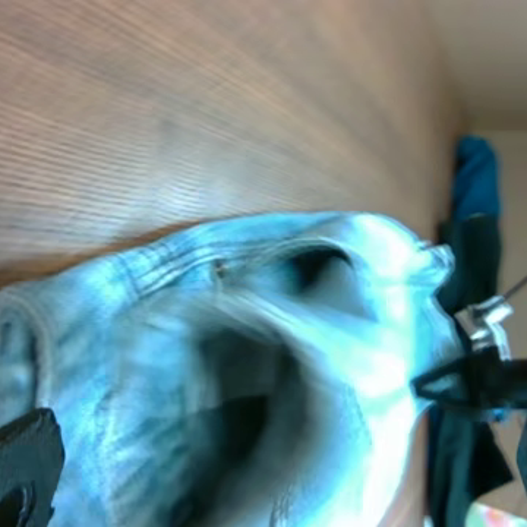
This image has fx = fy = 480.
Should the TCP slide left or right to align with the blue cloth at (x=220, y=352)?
left
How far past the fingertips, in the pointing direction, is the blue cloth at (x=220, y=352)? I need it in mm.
around 86 millimetres
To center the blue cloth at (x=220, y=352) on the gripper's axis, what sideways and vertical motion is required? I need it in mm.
left by 29 millimetres, then down by 44 millimetres
